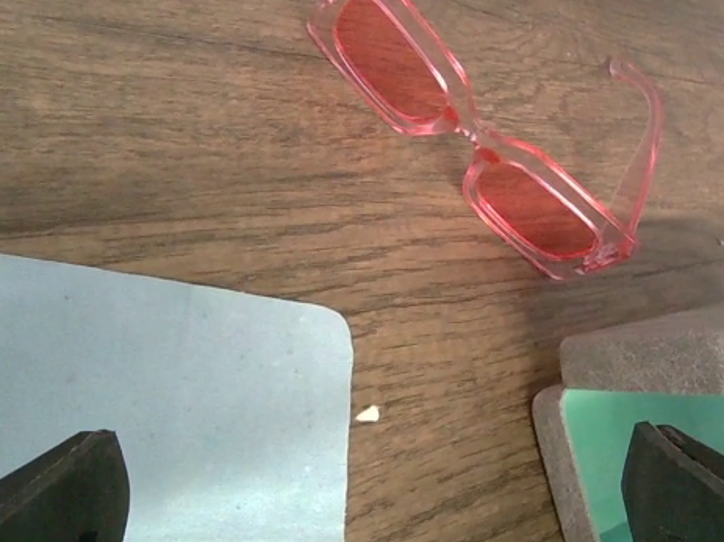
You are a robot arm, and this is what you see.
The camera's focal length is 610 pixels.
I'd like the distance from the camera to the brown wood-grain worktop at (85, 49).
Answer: 18.5 cm
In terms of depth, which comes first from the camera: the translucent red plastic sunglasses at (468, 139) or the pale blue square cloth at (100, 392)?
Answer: the pale blue square cloth
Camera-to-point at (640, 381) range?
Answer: 18.8 cm
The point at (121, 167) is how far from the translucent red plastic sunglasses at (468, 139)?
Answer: 13.8 cm
